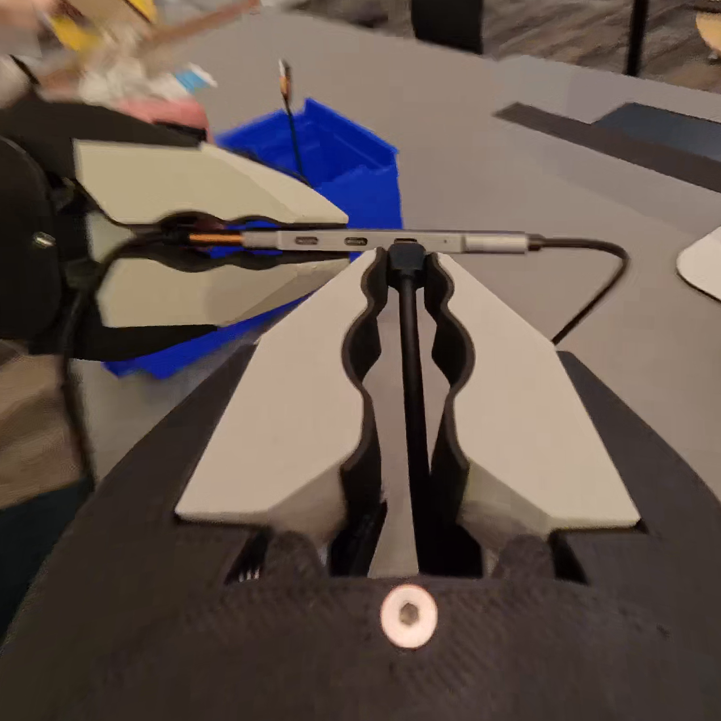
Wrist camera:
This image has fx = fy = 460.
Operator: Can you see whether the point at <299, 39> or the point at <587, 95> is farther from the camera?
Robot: The point at <299, 39>
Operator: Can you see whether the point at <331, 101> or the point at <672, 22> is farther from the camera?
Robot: The point at <672, 22>
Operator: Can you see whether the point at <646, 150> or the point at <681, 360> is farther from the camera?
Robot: The point at <646, 150>
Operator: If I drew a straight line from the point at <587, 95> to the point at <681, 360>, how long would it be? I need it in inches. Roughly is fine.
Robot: Roughly 18 inches
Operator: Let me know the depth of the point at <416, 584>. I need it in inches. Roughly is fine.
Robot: Roughly 2 inches
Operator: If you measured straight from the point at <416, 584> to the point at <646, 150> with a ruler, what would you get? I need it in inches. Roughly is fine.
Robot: Roughly 22 inches
